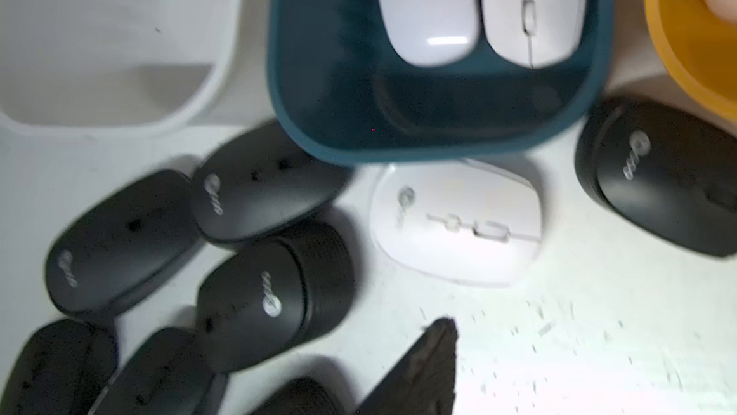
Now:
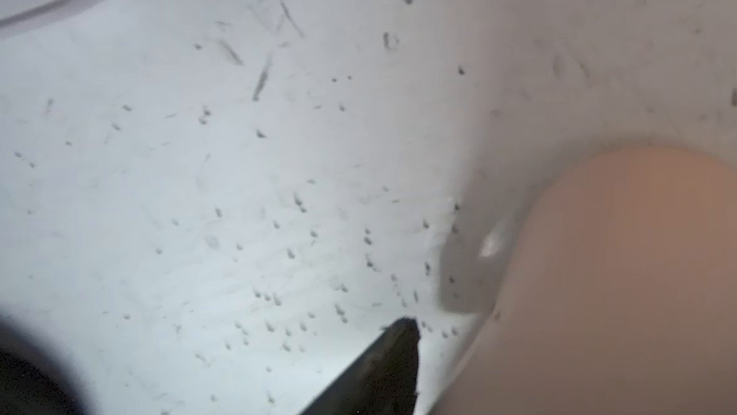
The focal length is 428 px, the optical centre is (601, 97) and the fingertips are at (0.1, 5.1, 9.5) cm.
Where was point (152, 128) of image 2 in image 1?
[505, 330]
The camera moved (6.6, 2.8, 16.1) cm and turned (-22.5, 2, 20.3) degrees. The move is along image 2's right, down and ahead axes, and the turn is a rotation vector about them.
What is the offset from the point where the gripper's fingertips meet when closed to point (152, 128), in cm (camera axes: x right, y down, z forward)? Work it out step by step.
In image 1: (505, 330)
Lens distortion: small
With the camera's turn undone = (505, 330) rotated by (22.5, -2, -20.3) degrees = (552, 164)
Parallax in x = 552 - 152 = 400 px
Pixels from centre = 552 - 601 = -49 px
Depth = (focal length · move right - pixels from centre · move ahead) / parallax = (428 · 6.6 - (-49) · 16.1) / 400 = (2824.8 - (-788.9)) / 400 = 3613.7 / 400 = 9.0 cm
Right of the camera = (x - centre x) · depth / focal length = (152 - 601) · 9.0 / 428 = -9.4 cm
Down from the camera = (y - centre y) · depth / focal length = (128 - 97) · 9.0 / 428 = 0.7 cm
Offset = (right, down, depth) - fingertips = (-9.4, 0.7, 9.0) - (0.1, 5.1, 9.5) = (-9.5, -4.4, -0.5) cm
Between the fingers? no
